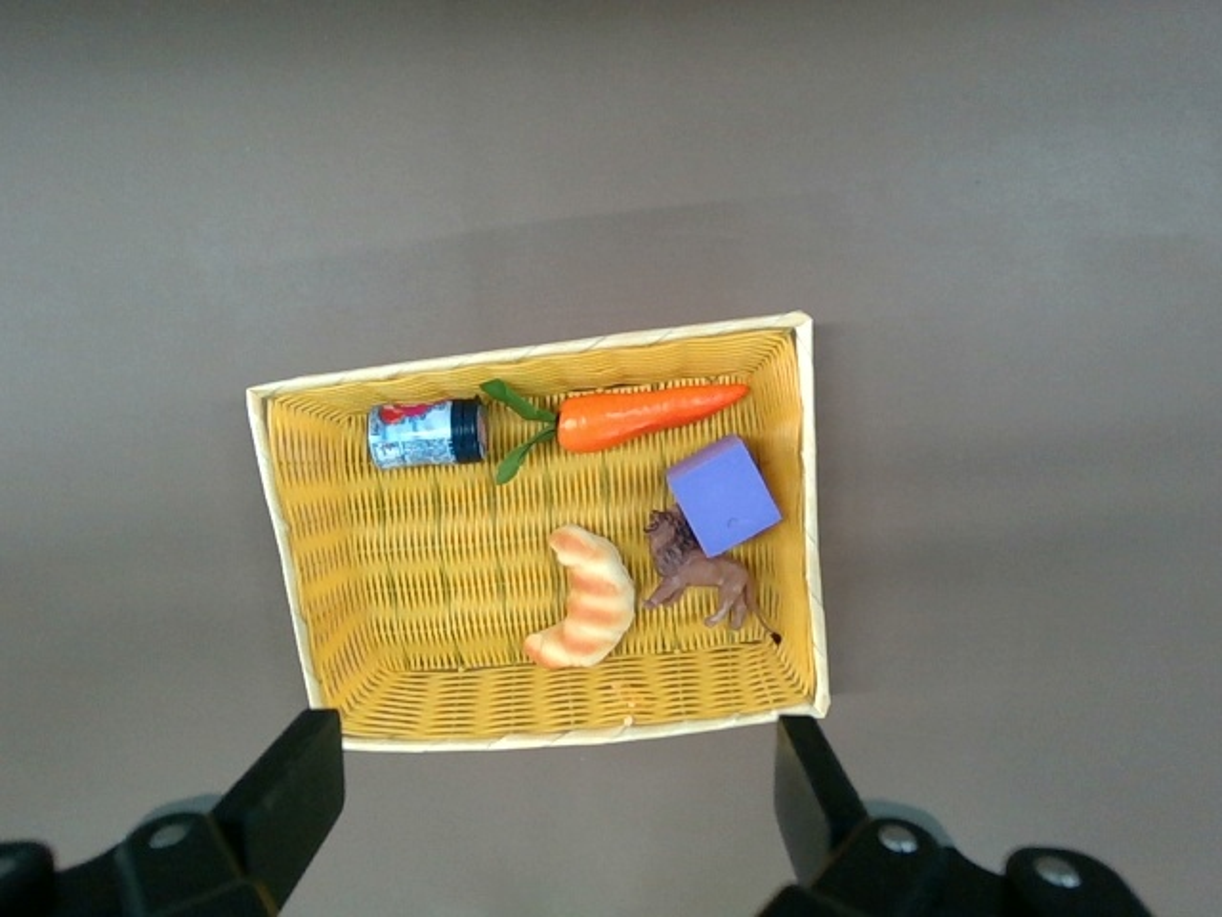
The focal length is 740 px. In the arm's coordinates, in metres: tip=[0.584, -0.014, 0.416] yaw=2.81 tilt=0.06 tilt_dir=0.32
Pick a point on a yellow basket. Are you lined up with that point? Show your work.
Yellow basket: pixel (554, 715)
Where the gripper would land: (622, 457)
Offset right in the image ~ -0.052 m
Offset up in the image ~ -0.193 m
Image right, in the arm's axes = (cos(yaw), sin(yaw)) = (cos(2.81), sin(2.81)) = (-0.946, 0.326)
Image up, in the arm's axes = (-sin(yaw), cos(yaw)) = (-0.326, -0.946)
Move = offset right * image right + offset up * image up = -0.052 * (-0.946, 0.326) + (-0.193) * (-0.326, -0.946) = (0.112, 0.166) m
Goal = tip + move = (0.584, -0.014) + (0.112, 0.166) = (0.696, 0.152) m
Distance to move = sqrt(0.112**2 + 0.166**2) = 0.200 m
Lined up (within 0.02 m)? 0.200 >= 0.02, so no
